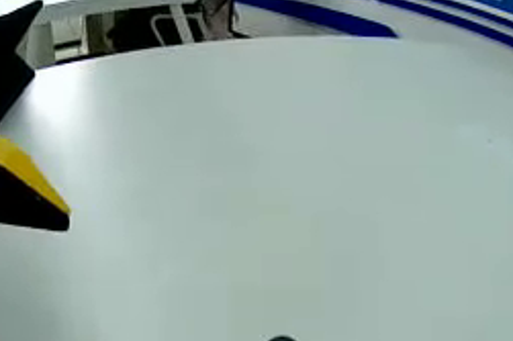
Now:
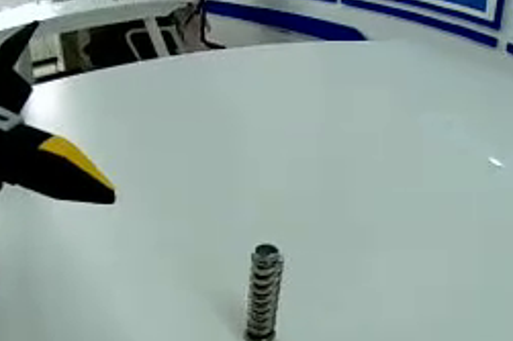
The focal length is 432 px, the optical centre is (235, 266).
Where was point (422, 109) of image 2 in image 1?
[467, 119]
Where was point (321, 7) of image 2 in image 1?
[353, 2]
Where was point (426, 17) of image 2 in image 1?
[461, 19]
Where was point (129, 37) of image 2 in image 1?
[154, 23]
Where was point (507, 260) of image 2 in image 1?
out of view
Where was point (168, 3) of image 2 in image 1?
out of view
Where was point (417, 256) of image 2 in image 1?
[470, 318]
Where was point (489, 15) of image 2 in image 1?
out of view
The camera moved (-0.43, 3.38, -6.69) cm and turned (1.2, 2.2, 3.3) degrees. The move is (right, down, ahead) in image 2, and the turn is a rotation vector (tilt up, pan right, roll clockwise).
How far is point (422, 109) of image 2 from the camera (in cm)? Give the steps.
Match in image 1: (467, 119)
Lens distortion: too large to triangulate
Estimated depth ≈ 54.7 cm
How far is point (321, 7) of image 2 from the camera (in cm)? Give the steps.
Match in image 1: (353, 2)
Lens distortion: too large to triangulate
Estimated depth ≈ 262.1 cm
